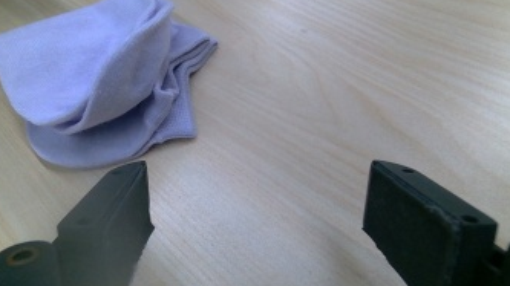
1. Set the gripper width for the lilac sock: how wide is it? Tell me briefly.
Somewhere near 98 mm.
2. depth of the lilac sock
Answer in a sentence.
It's about 120 mm away.
